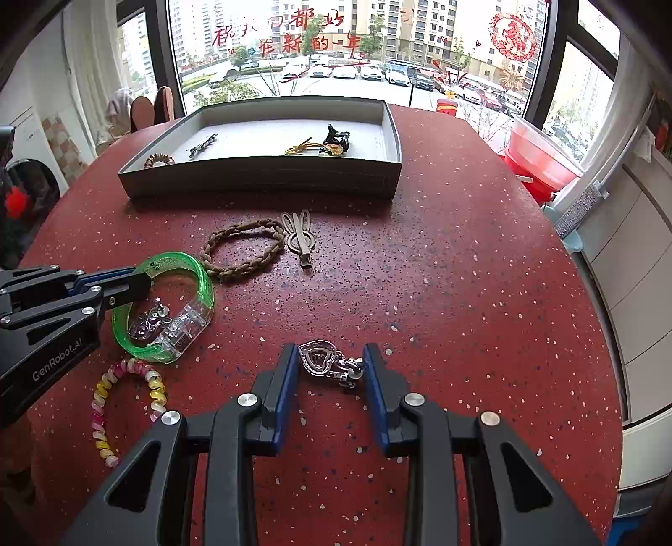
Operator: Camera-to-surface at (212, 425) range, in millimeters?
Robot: The camera is 65 mm from the surface at (212, 425).
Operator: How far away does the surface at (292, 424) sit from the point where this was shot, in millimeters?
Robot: Estimated at 111 mm.
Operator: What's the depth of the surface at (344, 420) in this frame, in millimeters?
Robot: Close to 113 mm.
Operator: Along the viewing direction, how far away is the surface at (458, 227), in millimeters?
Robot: The surface at (458, 227) sits about 193 mm away.
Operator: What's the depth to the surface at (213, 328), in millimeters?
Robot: It's about 139 mm away.
